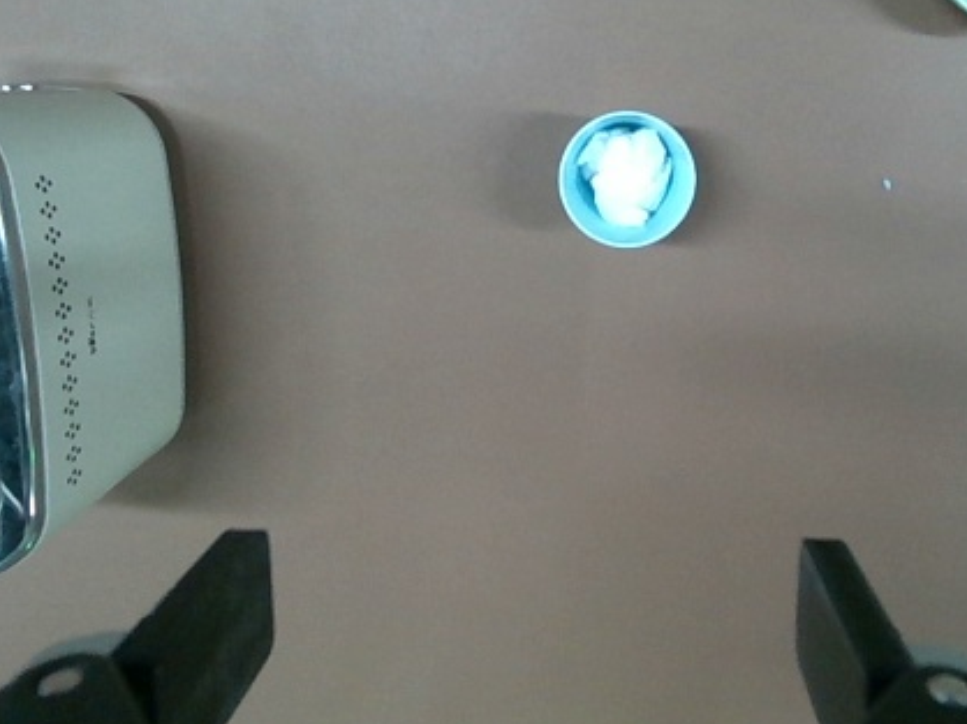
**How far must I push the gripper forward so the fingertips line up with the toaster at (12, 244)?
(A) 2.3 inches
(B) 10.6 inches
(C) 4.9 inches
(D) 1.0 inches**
B

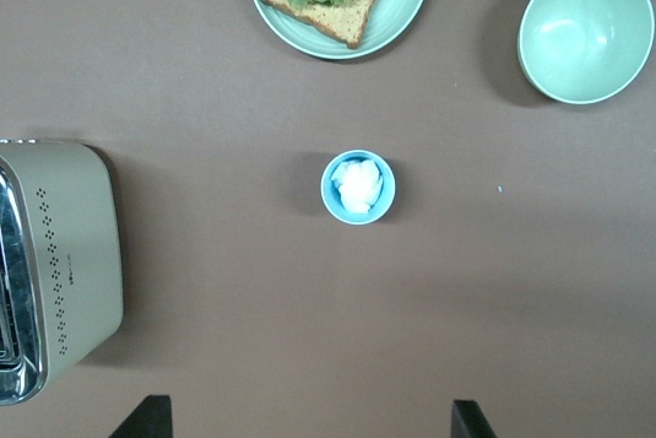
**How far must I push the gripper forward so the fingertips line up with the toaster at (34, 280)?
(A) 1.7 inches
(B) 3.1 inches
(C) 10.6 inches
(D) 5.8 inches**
C

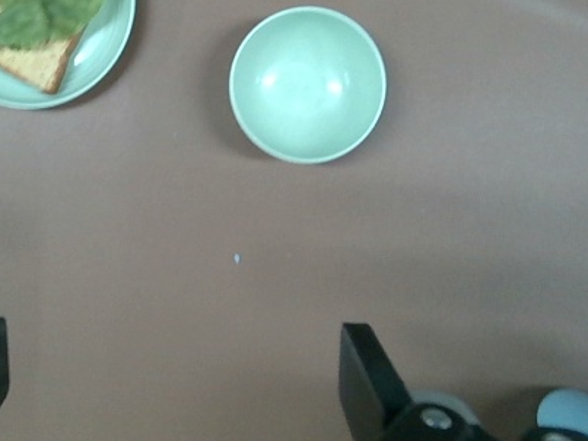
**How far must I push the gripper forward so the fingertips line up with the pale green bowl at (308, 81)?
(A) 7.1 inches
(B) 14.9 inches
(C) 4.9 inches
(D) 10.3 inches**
B

